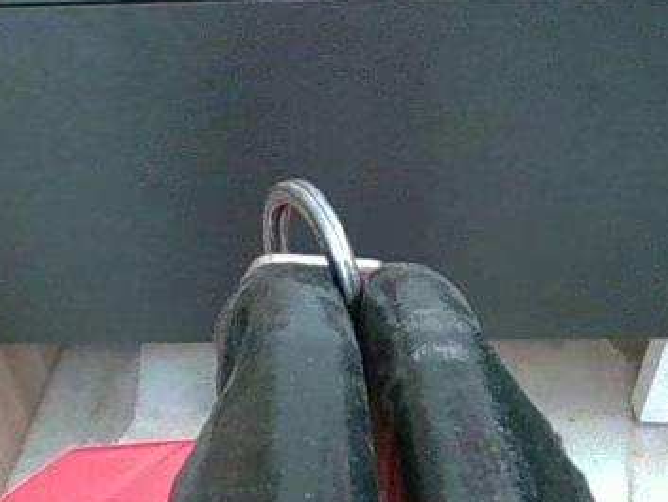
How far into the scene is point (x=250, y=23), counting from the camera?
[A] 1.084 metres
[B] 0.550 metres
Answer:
B
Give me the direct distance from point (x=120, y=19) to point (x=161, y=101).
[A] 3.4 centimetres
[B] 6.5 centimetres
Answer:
B
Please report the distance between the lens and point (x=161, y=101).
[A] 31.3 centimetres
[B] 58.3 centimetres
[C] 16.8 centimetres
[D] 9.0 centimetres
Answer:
B
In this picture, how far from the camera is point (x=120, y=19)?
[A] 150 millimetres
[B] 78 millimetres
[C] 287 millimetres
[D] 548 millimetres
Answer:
D
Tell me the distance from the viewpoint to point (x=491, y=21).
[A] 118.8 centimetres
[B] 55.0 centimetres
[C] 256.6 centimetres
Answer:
B
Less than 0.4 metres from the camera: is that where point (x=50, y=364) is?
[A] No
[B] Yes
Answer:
A
